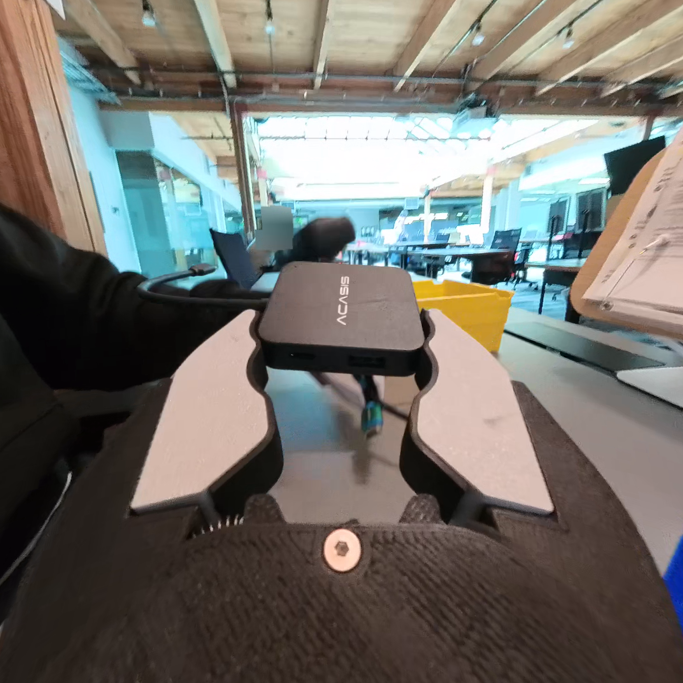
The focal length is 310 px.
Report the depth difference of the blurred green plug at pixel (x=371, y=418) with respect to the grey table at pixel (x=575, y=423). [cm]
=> -5.2 centimetres
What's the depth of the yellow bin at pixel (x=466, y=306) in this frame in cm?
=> 47.6 centimetres
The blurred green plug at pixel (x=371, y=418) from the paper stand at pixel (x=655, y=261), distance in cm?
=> 36.1 centimetres
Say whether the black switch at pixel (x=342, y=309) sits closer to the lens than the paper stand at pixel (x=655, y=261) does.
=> yes
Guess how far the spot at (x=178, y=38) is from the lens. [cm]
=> 369.4 centimetres
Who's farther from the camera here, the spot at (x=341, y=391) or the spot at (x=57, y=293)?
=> the spot at (x=57, y=293)
